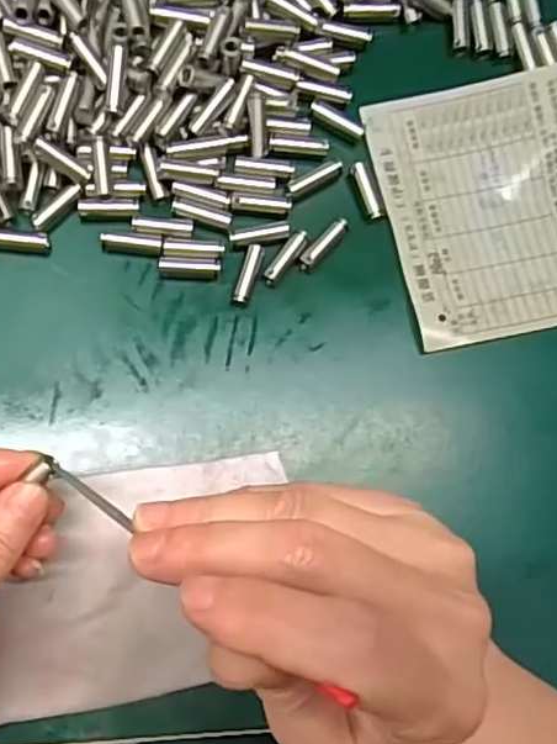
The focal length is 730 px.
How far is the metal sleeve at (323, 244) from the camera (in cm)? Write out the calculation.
Edges: (346, 220), (301, 267)
Physical size ≈ 2.7 cm
Size in pixels = sqrt((346 - 301)^2 + (267 - 220)^2) = 65 px
Distance = focal length * physical size / size in pixels = 730 * 2.7 / 65 = 30.3 cm
